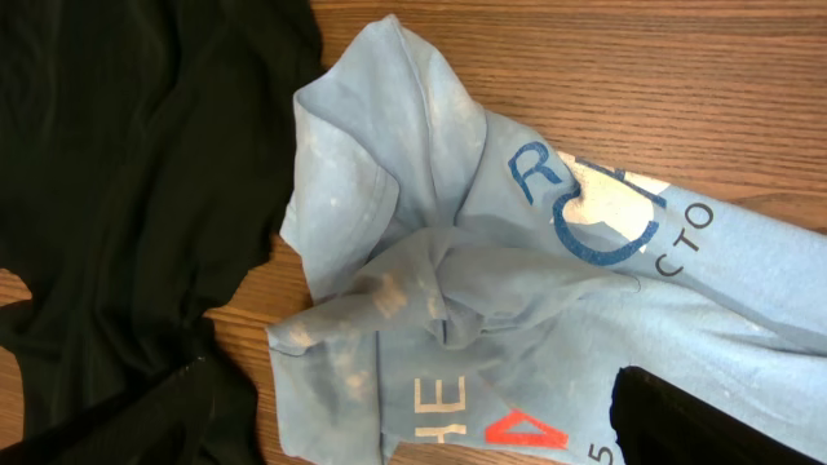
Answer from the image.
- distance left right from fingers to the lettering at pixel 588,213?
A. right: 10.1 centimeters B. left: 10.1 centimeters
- A.
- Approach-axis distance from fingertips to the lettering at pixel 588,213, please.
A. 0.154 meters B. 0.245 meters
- A.
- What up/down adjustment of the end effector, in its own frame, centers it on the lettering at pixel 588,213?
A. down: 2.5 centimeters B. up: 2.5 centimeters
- A.
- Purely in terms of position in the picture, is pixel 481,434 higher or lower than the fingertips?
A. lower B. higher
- A.
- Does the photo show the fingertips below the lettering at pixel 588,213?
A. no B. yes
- B.
